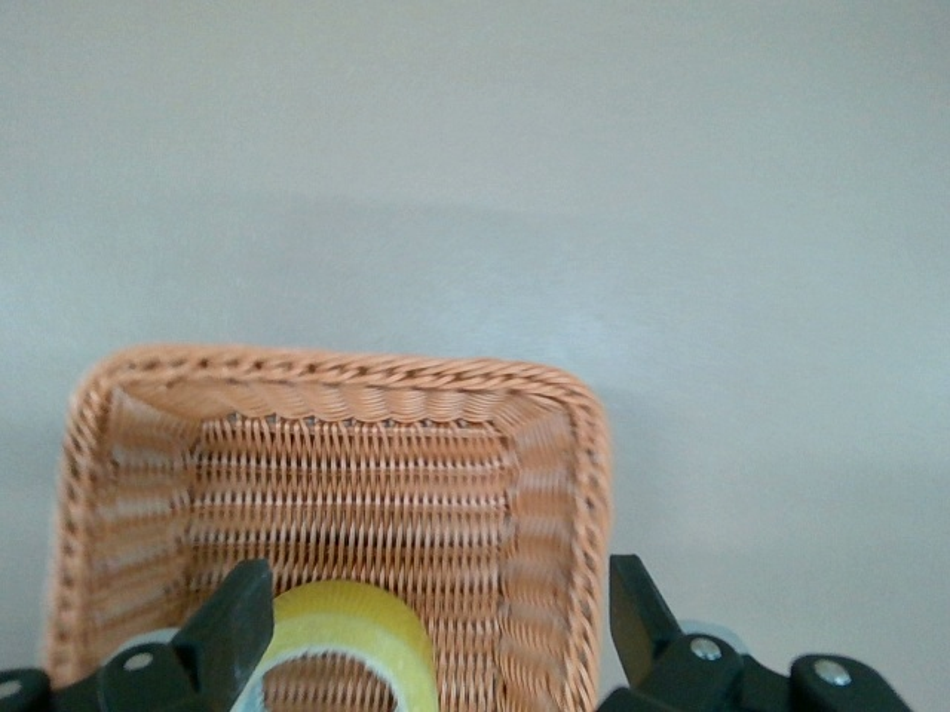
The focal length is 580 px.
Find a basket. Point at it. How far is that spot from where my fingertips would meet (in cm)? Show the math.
Where the fingertips would meet: pixel (440, 567), depth ≈ 16.4 cm
Basket: pixel (443, 482), depth ≈ 31.9 cm
Ahead = object depth - fingertip depth = 31.9 - 16.4 = 15.5 cm
Right of the fingertips ≈ -0.9 cm
Down from the fingertips ≈ 0.9 cm
Distance = √(ahead² + right² + down²) = √(15.5² + (-0.9)² + 0.9²) = 15.6 cm
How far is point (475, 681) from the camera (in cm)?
31.5
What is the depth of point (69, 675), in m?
0.243
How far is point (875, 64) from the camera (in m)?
0.371
